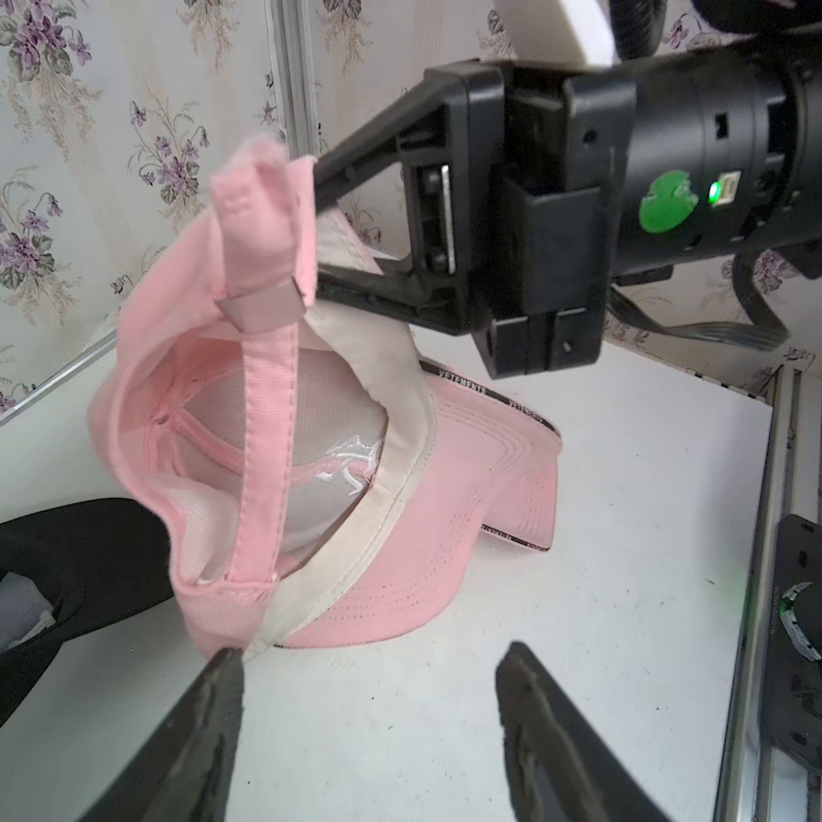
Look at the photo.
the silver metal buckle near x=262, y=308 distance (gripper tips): 7.8 cm
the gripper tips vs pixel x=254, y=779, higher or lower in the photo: higher
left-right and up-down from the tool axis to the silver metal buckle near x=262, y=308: 2.7 cm to the left; 5.8 cm up
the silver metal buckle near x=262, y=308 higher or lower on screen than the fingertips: higher
